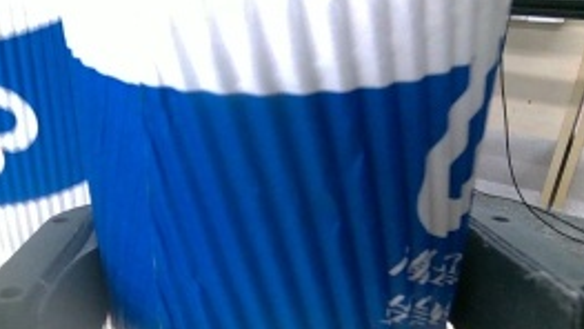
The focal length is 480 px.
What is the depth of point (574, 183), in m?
1.55
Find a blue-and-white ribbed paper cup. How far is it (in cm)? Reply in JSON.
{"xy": [285, 63], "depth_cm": 5.0}
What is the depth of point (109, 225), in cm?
6.9
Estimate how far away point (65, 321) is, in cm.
7.1
